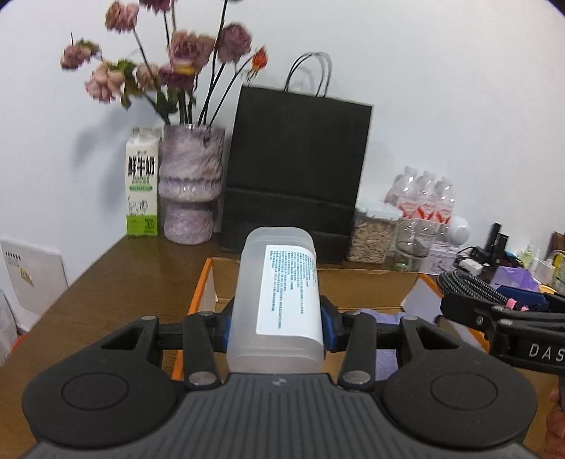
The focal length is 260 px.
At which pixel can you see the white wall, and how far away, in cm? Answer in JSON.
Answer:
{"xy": [441, 87], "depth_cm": 51.4}

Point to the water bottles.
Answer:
[423, 201]

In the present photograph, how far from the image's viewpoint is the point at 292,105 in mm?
447

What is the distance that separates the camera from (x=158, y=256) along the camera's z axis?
46.4 centimetres

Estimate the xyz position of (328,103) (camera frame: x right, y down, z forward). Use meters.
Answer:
(0.089, -0.247, 0.443)

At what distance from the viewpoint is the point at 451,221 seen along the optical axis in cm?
60.8

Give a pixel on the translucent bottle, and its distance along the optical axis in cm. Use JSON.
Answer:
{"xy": [278, 299], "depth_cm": 11.3}

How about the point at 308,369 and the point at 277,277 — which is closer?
the point at 308,369

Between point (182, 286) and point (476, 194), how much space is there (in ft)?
2.636

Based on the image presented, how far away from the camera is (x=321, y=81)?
51.8 cm

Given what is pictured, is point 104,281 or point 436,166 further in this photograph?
point 436,166

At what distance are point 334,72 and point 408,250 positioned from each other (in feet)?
1.430

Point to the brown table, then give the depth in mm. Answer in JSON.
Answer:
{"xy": [116, 281], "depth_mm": 363}

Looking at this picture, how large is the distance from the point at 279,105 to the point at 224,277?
0.323 meters

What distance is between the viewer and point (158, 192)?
0.517m

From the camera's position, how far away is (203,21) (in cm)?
44.6

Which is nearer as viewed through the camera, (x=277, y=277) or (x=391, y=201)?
(x=277, y=277)

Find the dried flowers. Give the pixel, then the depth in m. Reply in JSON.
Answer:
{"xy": [170, 66], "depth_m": 0.316}

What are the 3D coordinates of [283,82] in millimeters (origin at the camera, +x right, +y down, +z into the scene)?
(7, -342, 517)

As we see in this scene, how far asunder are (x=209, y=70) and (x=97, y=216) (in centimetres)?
48.7

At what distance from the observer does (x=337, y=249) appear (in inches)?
21.03

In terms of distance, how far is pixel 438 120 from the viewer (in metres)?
0.548
